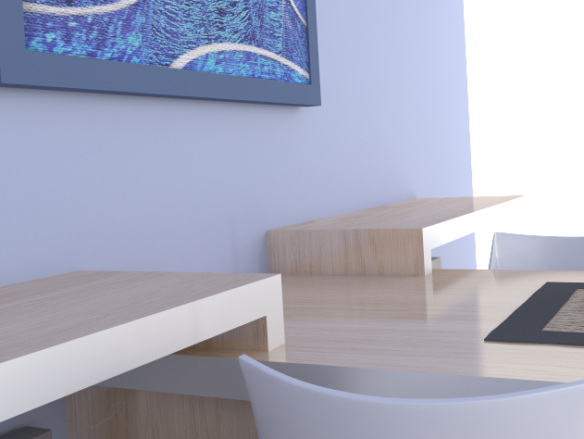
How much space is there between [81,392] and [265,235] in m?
0.84

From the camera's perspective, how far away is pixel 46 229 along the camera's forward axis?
1.57 m

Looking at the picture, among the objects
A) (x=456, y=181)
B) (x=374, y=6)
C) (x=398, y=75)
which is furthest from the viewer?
(x=456, y=181)

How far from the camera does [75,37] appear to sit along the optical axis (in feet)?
5.07

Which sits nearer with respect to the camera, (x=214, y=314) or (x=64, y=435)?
(x=214, y=314)

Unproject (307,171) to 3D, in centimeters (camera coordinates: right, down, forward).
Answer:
(5, -15, 256)

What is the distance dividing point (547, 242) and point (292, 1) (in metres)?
1.01

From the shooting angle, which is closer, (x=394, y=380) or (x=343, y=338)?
(x=394, y=380)

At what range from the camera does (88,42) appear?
5.17ft

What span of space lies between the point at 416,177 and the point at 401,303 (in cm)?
177

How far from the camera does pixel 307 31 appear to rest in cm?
242

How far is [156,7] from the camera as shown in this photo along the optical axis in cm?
177

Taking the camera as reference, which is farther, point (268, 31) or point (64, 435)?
point (268, 31)

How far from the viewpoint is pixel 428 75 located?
12.0ft

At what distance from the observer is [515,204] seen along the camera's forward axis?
3.07 metres

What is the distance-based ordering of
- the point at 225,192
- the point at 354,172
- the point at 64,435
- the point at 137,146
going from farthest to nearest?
the point at 354,172, the point at 225,192, the point at 137,146, the point at 64,435

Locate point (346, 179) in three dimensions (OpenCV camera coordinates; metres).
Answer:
(0.19, -0.14, 2.82)

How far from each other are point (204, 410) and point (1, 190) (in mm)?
533

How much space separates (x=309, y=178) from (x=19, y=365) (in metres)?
1.72

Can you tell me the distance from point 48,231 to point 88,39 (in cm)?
38

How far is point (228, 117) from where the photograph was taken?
215 centimetres

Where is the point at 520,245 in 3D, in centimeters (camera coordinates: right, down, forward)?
(66, 8, 237)

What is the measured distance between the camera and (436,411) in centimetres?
88
